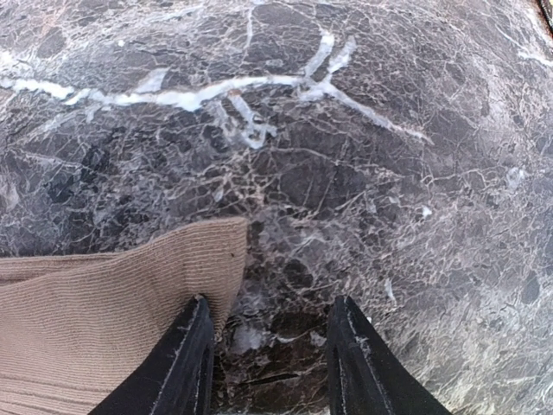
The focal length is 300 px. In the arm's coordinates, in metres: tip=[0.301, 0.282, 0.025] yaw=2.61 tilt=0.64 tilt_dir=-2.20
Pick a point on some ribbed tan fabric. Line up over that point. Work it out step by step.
Ribbed tan fabric: at (83, 317)
Going straight down, the gripper lands at: (268, 300)
Error right in the image ≈ -0.067 m
Error up in the image ≈ -0.010 m
Image right, in the arm's axes = (cos(yaw), sin(yaw)) = (cos(2.61), sin(2.61)) = (-0.862, 0.507)
Image up, in the arm's axes = (-sin(yaw), cos(yaw)) = (-0.507, -0.862)
Move = error right × image right + error up × image up = -0.067 × (-0.862, 0.507) + (-0.010) × (-0.507, -0.862) = (0.063, -0.025) m
Goal = tip + move = (0.301, 0.282) + (0.063, -0.025) = (0.364, 0.257) m
Length of the move = √(0.063² + (-0.025)²) = 0.068 m
Lined up to begin with (within 0.02 m)? 0.068 ≥ 0.02, so no
